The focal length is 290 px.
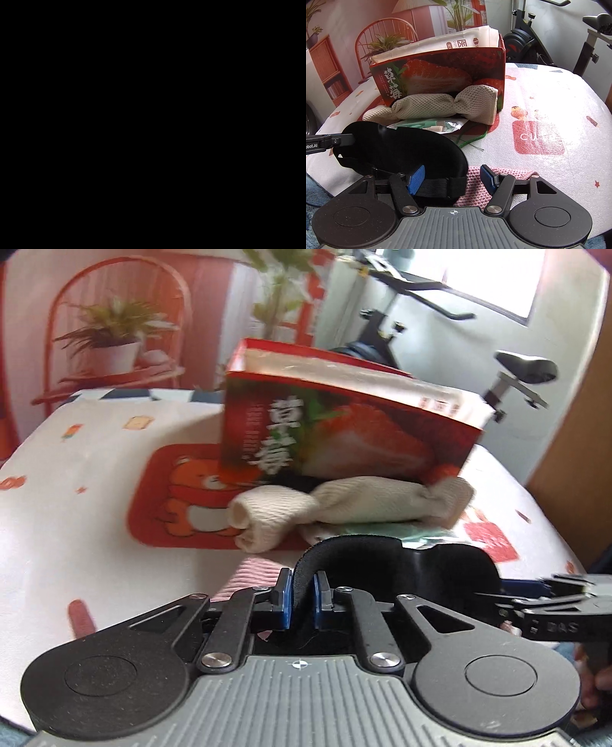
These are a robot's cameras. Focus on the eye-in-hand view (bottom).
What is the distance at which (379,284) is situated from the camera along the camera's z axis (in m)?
1.132

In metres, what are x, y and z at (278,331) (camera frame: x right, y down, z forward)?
(-0.076, -0.599, 0.842)

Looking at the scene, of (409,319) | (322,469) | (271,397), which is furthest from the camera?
(409,319)

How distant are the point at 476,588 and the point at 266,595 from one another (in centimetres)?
17.8

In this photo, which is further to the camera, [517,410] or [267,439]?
[517,410]

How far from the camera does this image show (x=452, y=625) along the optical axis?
0.075 metres

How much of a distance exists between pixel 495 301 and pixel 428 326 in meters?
0.426

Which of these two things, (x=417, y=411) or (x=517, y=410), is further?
(x=517, y=410)

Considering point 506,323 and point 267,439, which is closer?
point 267,439

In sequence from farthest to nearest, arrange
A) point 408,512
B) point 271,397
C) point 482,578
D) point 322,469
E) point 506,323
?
point 506,323, point 322,469, point 408,512, point 271,397, point 482,578

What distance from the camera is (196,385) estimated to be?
80.5cm

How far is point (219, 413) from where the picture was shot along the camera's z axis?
446mm

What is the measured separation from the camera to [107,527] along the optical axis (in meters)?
0.230

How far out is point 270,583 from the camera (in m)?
0.195

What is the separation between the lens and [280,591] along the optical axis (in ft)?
0.356

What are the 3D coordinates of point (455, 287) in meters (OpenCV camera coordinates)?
(0.805, -1.136, 0.981)

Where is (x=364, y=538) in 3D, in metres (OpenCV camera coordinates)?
(0.039, 0.019, 0.171)

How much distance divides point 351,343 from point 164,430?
105.8 cm

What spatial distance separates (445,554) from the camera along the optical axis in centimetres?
19.7

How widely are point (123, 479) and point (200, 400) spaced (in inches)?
10.22

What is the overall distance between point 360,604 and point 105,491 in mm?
294

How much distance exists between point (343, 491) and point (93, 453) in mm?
323

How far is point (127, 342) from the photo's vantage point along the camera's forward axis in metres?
0.565
